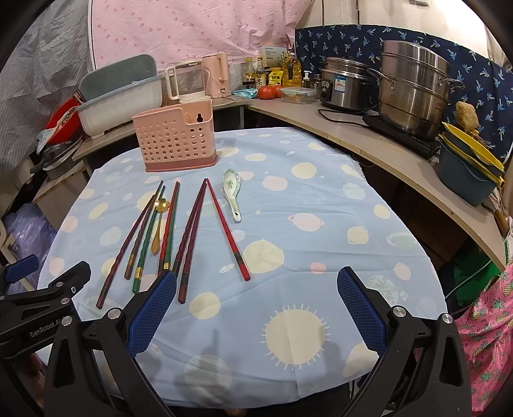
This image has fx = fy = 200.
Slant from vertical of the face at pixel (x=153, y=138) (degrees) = 0
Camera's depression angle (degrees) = 40
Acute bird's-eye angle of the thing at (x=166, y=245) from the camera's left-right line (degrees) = 78
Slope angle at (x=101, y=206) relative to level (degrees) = 0
